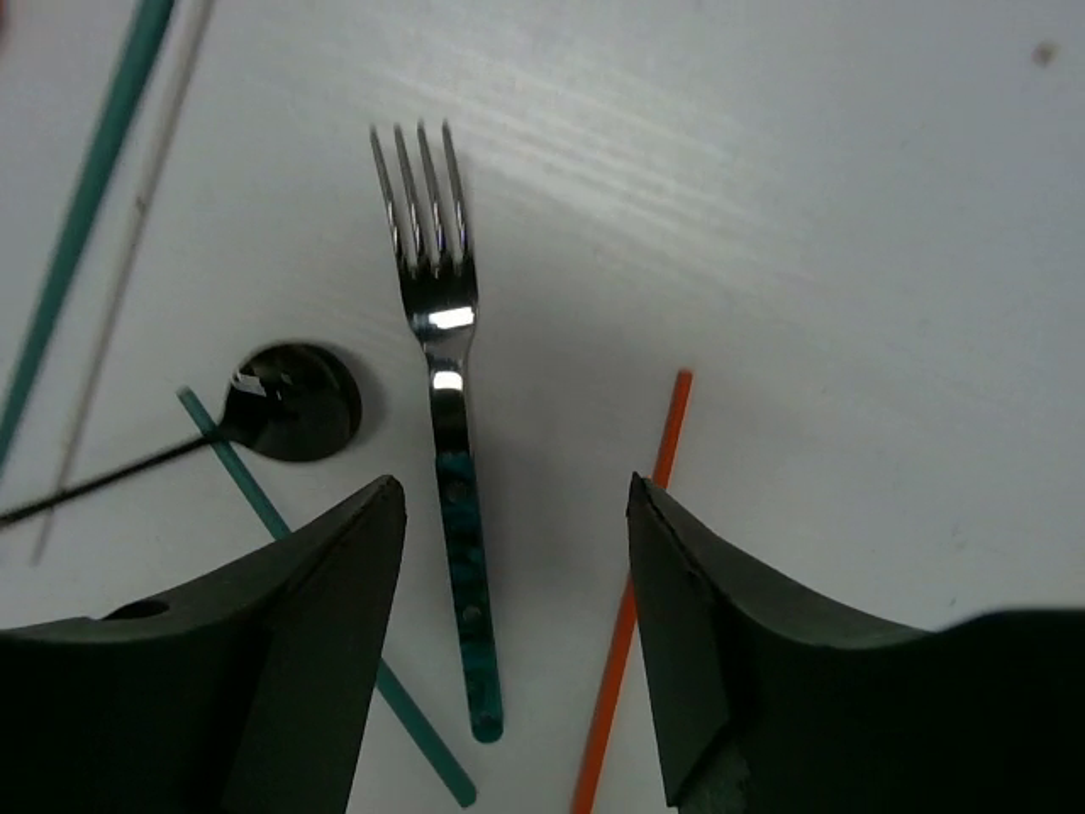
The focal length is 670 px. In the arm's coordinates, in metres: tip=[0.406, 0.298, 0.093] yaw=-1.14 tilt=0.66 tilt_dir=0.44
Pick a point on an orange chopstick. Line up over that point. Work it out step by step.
Orange chopstick: at (611, 692)
Where the gripper would land: (526, 417)
Error right in the image ≈ 0.033 m
Error up in the image ≈ -0.109 m
Image right, in the arm's axes = (cos(yaw), sin(yaw)) = (cos(-1.14), sin(-1.14)) = (0.418, -0.909)
Image up, in the arm's axes = (-sin(yaw), cos(yaw)) = (0.909, 0.418)
Move = error right * image right + error up * image up = 0.033 * (0.418, -0.909) + (-0.109) * (0.909, 0.418) = (-0.085, -0.076) m
Goal = tip + move = (0.406, 0.298) + (-0.085, -0.076) = (0.321, 0.222) m
Distance to move = sqrt((-0.085)^2 + (-0.076)^2) = 0.114 m
Lined up to begin with (within 0.02 m)? 0.114 >= 0.02, so no
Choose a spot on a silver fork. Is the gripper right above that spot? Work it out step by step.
Silver fork: at (445, 426)
Where the gripper would land: (526, 417)
Error right in the image ≈ -0.025 m
Error up in the image ≈ -0.002 m
Image right, in the arm's axes = (cos(yaw), sin(yaw)) = (cos(-1.14), sin(-1.14)) = (0.418, -0.909)
Image up, in the arm's axes = (-sin(yaw), cos(yaw)) = (0.909, 0.418)
Move = error right * image right + error up * image up = -0.025 * (0.418, -0.909) + (-0.002) * (0.909, 0.418) = (-0.012, 0.022) m
Goal = tip + move = (0.406, 0.298) + (-0.012, 0.022) = (0.394, 0.320) m
Distance to move = sqrt((-0.012)^2 + 0.022^2) = 0.025 m
Lined up (within 0.02 m)? 0.025 >= 0.02, so no
